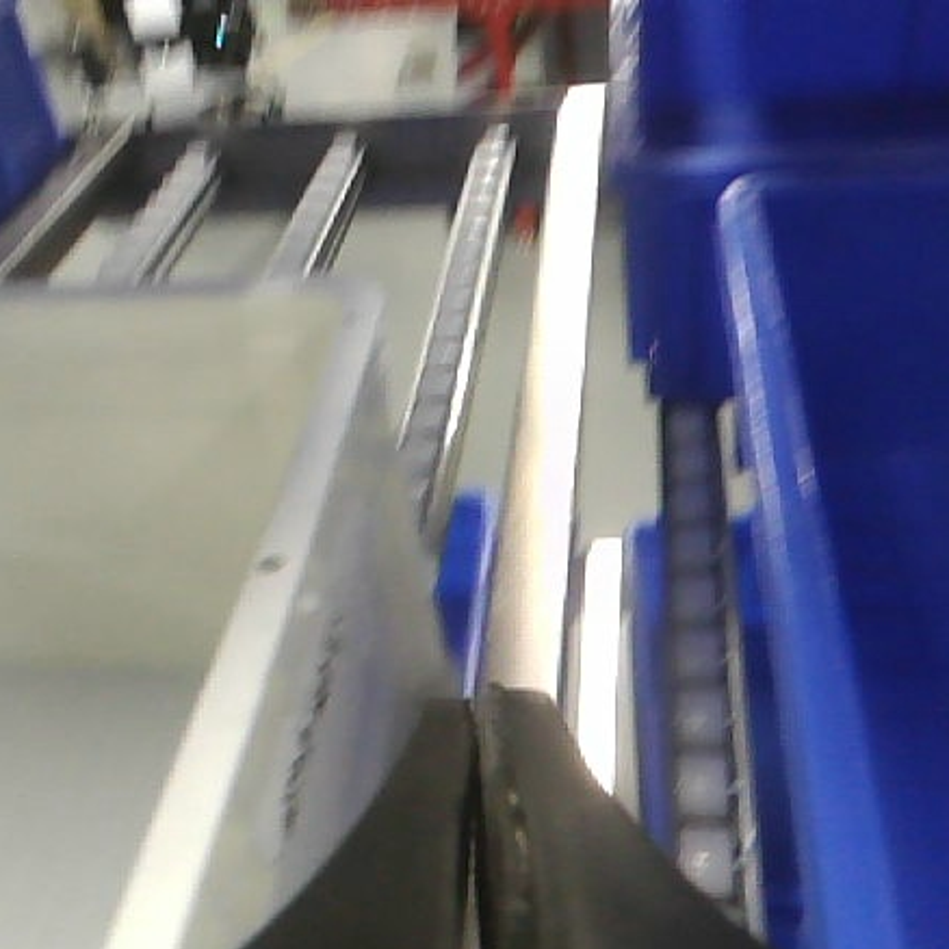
Q1. To grab the bin seen at 48,499, do I steer left or right? Answer in a sentence.
A1. That's left.

Q2. What is the projected distance from the fingertips to the bin seen at 48,499 along the approach direction? Roughly is fine. Tell me briefly.
A2. 0.32 metres or so.

